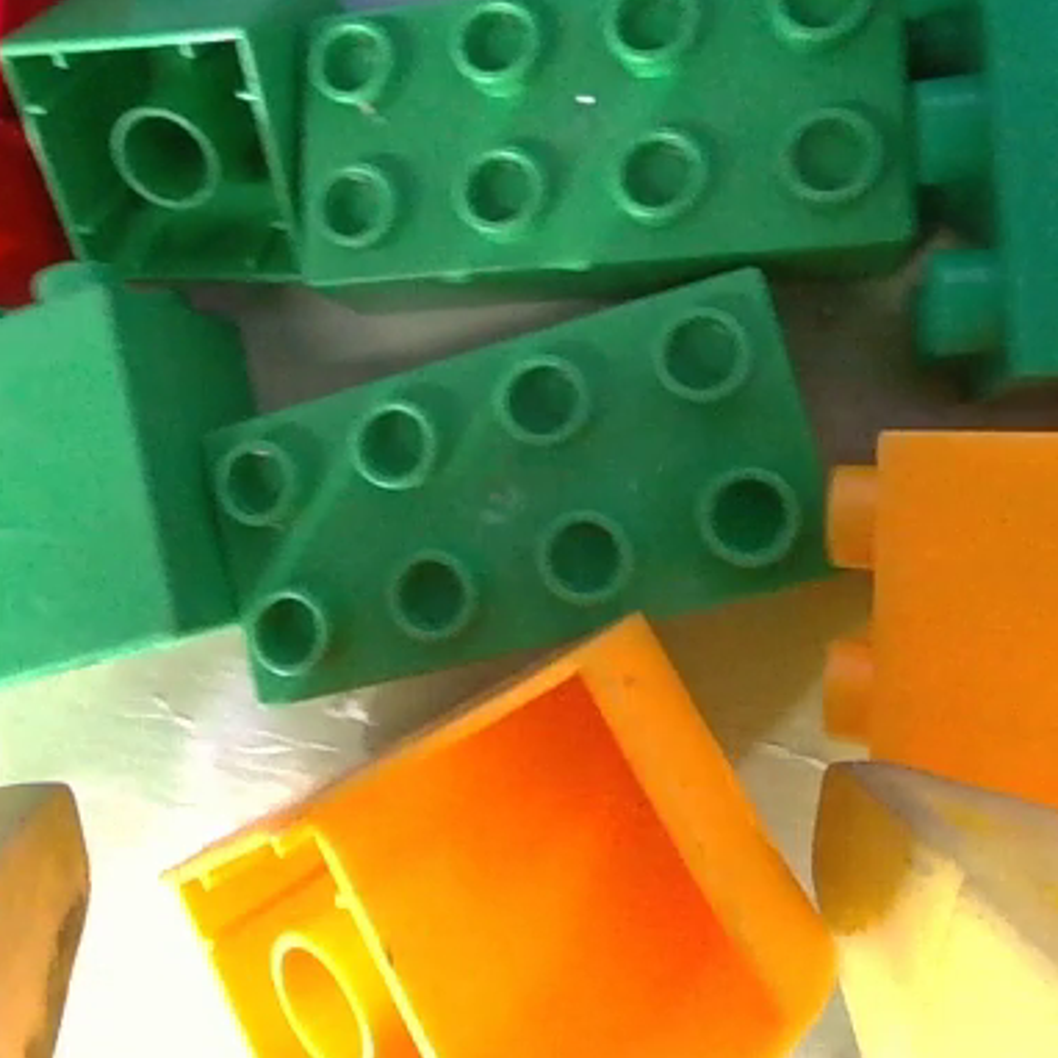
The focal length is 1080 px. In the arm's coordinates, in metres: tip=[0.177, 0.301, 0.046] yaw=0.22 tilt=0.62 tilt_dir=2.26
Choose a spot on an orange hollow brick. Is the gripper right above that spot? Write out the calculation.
Orange hollow brick: at (508, 876)
Going straight down, the gripper lands at: (470, 811)
Error right in the picture ~ 0.003 m
Error up in the picture ~ -0.006 m
Picture right, in the arm's axes = (cos(yaw), sin(yaw)) = (cos(0.22), sin(0.22)) = (0.976, 0.218)
Picture up, in the arm's axes = (-sin(yaw), cos(yaw)) = (-0.218, 0.976)
Move = error right * picture right + error up * picture up = 0.003 * (0.976, 0.218) + (-0.006) * (-0.218, 0.976) = (0.004, -0.005) m
New position = tip + move = (0.177, 0.301) + (0.004, -0.005) = (0.181, 0.296) m
Distance to move = sqrt(0.004**2 + (-0.005)**2) = 0.006 m
Lined up (within 0.02 m)? 0.006 < 0.02, so yes
